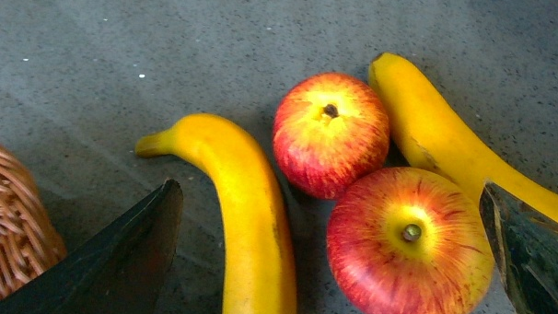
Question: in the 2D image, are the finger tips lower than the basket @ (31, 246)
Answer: No

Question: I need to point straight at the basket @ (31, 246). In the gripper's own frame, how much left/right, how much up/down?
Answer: Left: 12.7 cm and down: 6.3 cm

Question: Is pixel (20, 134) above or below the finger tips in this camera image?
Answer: Above

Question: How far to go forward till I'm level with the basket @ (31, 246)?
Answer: Roughly 3.6 cm

